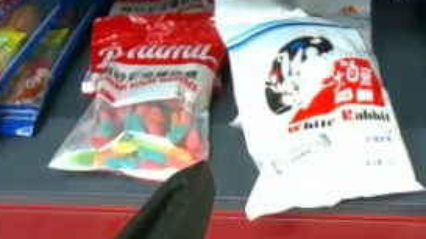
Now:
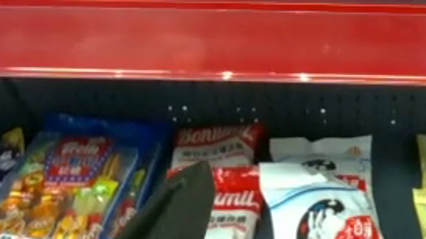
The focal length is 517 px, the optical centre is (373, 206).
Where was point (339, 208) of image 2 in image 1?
[325, 47]
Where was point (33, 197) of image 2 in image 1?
out of view
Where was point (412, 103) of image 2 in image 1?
out of view
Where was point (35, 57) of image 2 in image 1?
out of view
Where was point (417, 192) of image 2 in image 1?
out of view
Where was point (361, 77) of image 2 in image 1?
out of view
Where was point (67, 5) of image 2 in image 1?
out of view
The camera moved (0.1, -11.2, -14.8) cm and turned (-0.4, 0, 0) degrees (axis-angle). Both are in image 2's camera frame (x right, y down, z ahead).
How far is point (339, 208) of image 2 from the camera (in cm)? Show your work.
Same point in image 1: (325, 47)
Lens distortion: small
With the camera's turn undone = (325, 47) rotated by (0.4, 0, 0) degrees = (325, 43)
Disparity in y = 43 - 208 = -165 px
Pixels from centre = 43 - 206 = -163 px
Depth = (focal length * move down - pixels from centre * move ahead) / disparity = (517 * (-11.2) - (-163) * (-14.8)) / (-165) = (-5790.4 - 2412.4) / (-165) = -8202.8 / (-165) = 49.7 cm
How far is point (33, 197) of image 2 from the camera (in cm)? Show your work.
Same point in image 1: out of view, so can't triangulate
Estimated depth: about 53.5 cm
